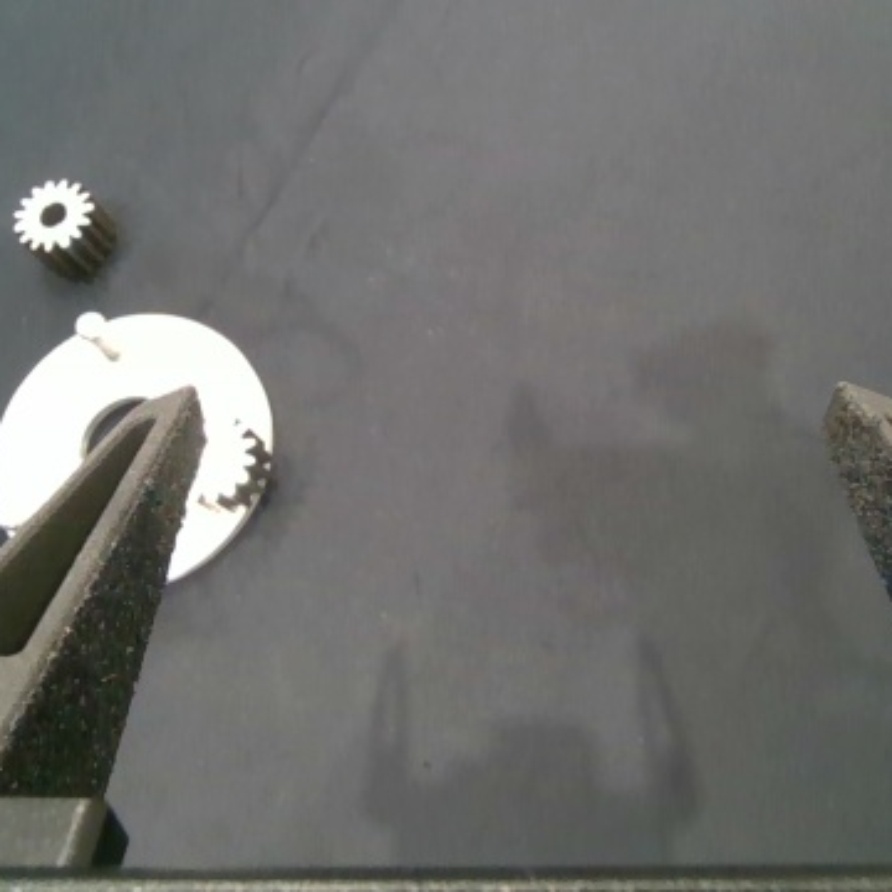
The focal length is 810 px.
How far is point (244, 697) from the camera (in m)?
0.355
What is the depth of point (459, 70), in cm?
44.5
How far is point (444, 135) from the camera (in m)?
0.433
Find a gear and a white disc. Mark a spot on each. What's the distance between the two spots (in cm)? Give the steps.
Gear: at (68, 234), depth ≈ 41.2 cm
White disc: at (172, 355), depth ≈ 40.0 cm
Difference in the image plane ≈ 8.6 cm
Depth difference = 41.2 - 40.0 = 1.2 cm
Total distance = √(difference in the image plane² + depth difference²) = √(8.6² + 1.2²) = 8.7 cm
